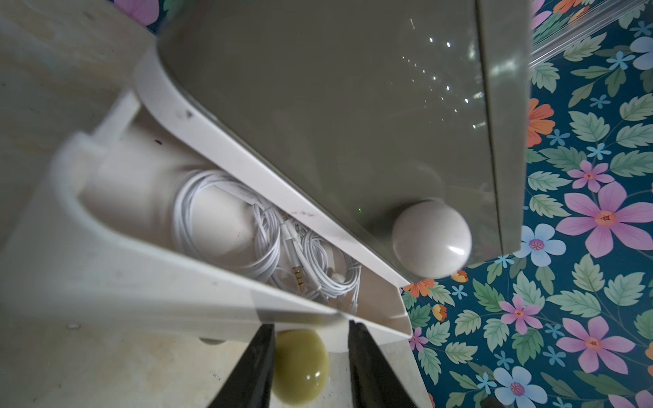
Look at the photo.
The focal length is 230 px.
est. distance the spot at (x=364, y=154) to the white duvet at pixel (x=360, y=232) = White duvet not visible.
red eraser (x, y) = No red eraser in this image.
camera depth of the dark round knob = No dark round knob in this image.
